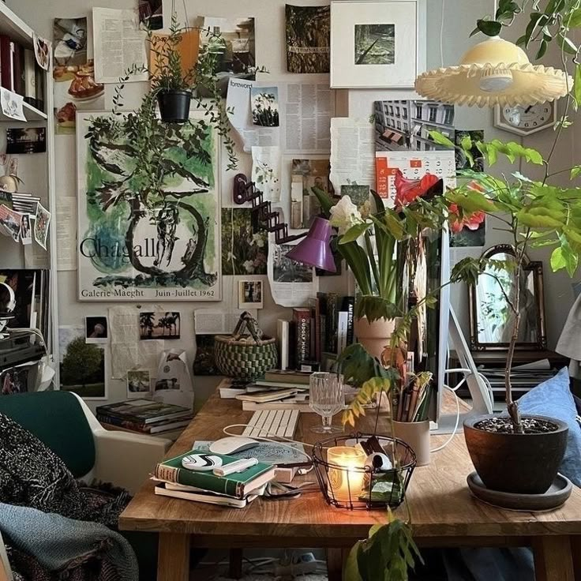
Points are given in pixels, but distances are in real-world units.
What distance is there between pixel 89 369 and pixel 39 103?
102cm

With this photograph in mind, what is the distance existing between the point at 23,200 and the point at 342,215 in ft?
3.96

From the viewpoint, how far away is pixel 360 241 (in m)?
2.55

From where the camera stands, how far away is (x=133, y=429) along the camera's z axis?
2.37 meters

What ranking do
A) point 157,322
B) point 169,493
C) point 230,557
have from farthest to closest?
point 157,322, point 230,557, point 169,493

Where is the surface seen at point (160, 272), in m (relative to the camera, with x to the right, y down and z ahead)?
(-0.50, -0.07, 2.72)

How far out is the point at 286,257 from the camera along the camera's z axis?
250cm

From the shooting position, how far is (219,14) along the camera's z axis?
8.86 feet

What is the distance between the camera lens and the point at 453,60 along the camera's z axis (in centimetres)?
275

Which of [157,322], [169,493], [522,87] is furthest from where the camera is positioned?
[157,322]

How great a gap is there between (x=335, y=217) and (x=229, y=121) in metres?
0.86

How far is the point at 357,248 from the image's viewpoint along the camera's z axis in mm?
2262

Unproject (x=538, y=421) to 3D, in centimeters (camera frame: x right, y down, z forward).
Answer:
(45, 24, 129)

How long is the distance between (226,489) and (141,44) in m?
2.00

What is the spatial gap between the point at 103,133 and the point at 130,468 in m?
1.30

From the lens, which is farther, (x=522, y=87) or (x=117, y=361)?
(x=117, y=361)

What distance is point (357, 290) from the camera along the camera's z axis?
251 centimetres

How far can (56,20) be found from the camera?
8.92ft

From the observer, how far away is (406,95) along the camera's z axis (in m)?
2.60

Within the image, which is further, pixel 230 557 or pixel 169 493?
pixel 230 557

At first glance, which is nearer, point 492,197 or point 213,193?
point 492,197

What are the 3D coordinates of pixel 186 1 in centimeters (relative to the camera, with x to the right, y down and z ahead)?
(-39, -110, 270)

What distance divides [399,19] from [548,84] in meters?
1.16
